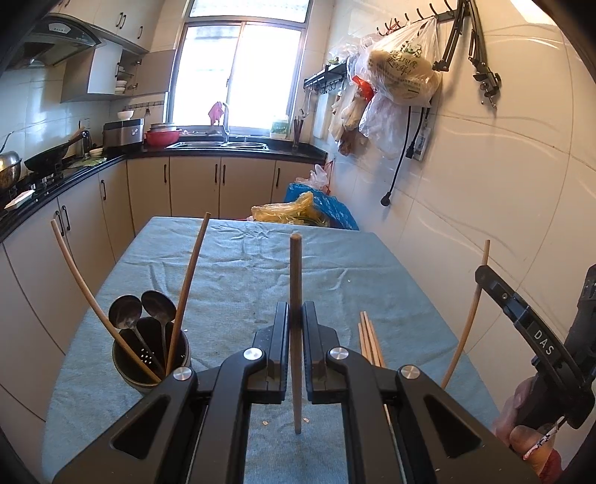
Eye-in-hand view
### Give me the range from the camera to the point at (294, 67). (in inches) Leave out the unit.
63.2

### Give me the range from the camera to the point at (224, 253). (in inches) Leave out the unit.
19.6

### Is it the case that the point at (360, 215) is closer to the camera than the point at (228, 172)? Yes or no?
yes

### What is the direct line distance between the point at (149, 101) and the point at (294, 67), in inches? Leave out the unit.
53.2

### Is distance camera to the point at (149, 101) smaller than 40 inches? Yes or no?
no

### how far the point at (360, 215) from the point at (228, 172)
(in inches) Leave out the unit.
36.7

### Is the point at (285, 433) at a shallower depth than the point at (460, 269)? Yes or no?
yes

